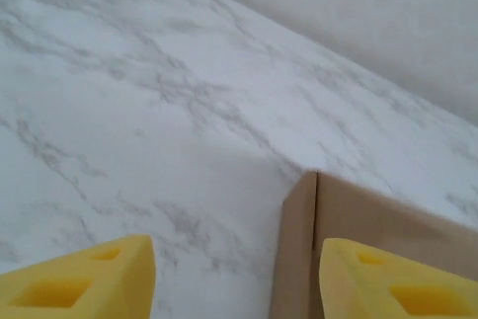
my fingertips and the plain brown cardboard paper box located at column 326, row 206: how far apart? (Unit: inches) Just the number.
7.7

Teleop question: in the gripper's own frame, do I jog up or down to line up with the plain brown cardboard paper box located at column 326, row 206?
down

